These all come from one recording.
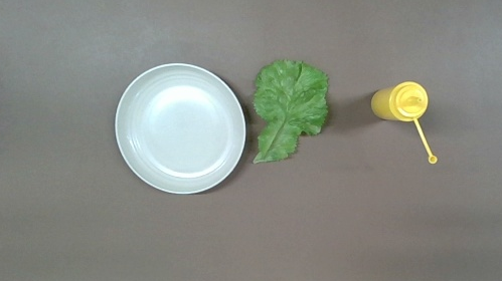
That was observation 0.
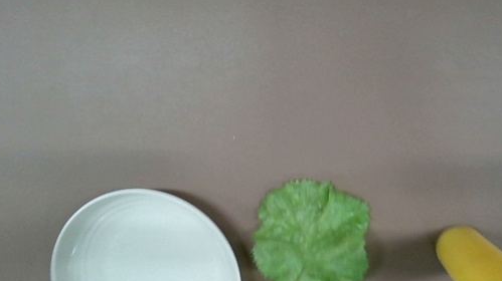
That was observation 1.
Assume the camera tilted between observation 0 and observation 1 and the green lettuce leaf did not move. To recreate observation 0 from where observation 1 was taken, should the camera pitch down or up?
Down.
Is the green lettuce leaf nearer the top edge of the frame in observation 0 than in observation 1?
Yes.
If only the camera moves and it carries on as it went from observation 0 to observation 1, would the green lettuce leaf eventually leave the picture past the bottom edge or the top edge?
The bottom edge.
